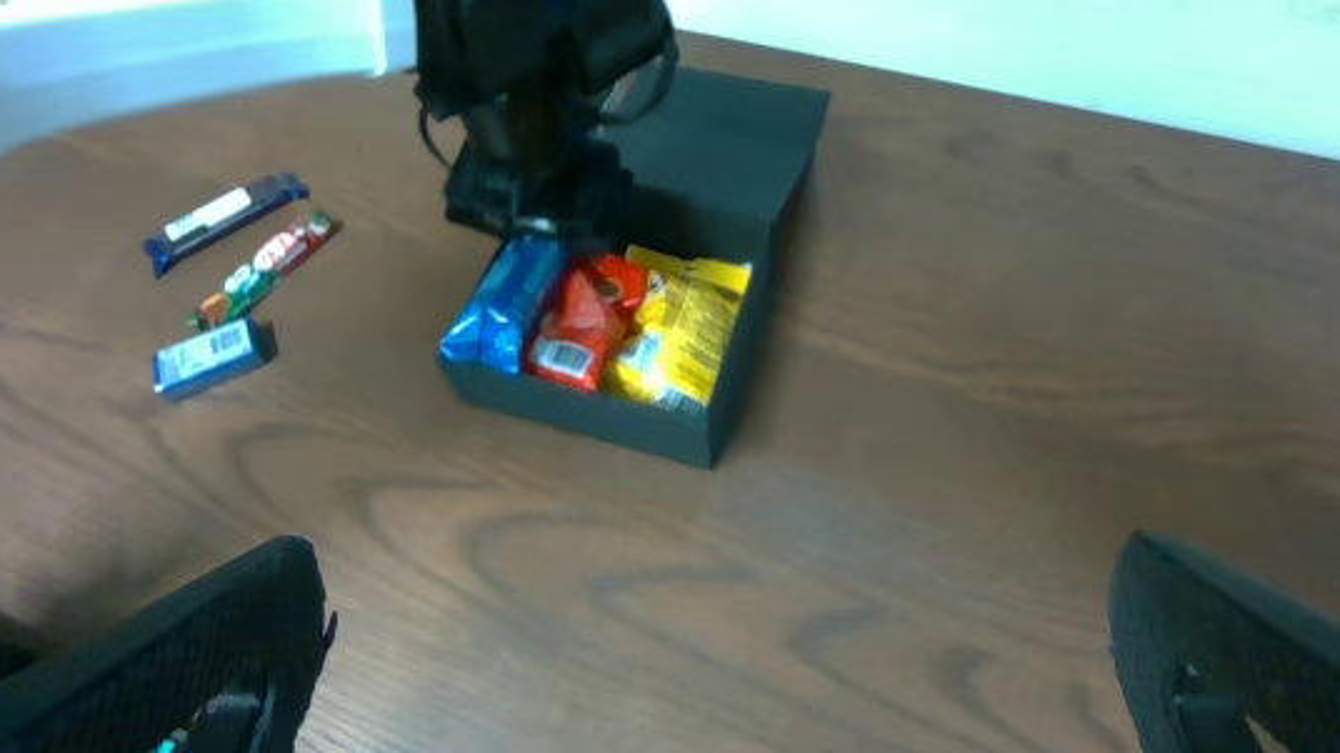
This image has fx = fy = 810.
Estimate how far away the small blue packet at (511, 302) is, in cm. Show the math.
Actual span: about 4.7 cm
Endpoints: (478, 288), (537, 314)
Span in the image = sqrt((537 - 478)^2 + (314 - 288)^2) = 64 px
Depth = focal length * actual span / span in the image = 810 * 4.7 / 64 = 59.5 cm
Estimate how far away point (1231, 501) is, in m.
0.566
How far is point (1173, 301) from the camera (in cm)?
66.3
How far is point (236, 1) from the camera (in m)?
0.304
